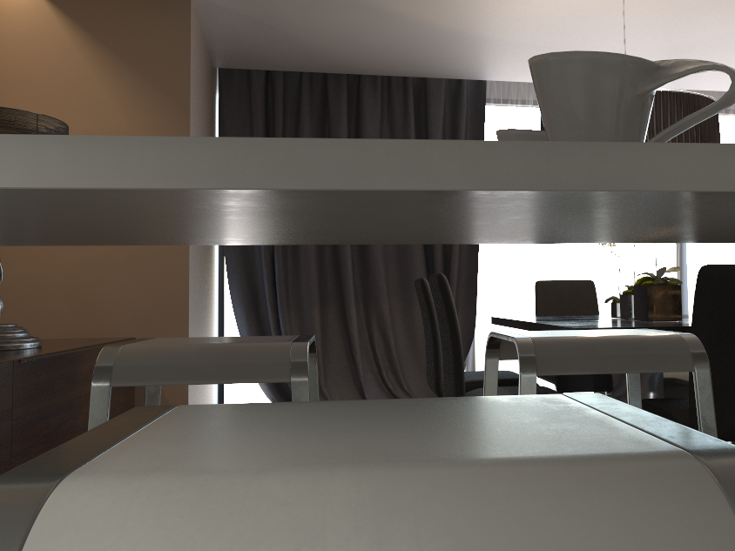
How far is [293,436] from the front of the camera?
1.39 ft

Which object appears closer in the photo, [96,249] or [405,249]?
[96,249]

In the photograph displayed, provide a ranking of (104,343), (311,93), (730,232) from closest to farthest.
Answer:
(730,232) → (104,343) → (311,93)

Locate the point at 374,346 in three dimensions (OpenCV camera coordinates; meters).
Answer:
(0.05, 0.53, 5.77)

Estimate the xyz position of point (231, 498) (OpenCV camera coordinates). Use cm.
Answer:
(-6, 9, 32)

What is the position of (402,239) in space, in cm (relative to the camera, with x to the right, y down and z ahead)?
(5, -5, 113)

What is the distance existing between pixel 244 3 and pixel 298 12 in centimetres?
31

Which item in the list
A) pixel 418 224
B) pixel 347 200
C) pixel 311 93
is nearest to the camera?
pixel 347 200

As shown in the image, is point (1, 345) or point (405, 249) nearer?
point (1, 345)

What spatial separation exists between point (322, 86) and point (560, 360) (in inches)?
190

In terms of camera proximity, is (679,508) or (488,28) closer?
(679,508)

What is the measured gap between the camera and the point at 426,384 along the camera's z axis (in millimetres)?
5869

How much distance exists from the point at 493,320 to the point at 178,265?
1688 millimetres

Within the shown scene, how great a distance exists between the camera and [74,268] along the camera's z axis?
4082 millimetres

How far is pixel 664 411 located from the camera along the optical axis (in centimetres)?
254

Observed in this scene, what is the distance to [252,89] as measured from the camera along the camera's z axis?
5700 mm

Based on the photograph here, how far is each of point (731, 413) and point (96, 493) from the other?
2.39 m

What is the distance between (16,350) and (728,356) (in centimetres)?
263

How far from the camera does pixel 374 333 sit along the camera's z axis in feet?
18.9

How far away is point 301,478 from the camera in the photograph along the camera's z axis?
33 centimetres

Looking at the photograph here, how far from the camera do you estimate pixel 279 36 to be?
15.7 ft

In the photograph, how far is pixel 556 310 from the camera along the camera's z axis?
447 cm

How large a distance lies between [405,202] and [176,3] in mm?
3855
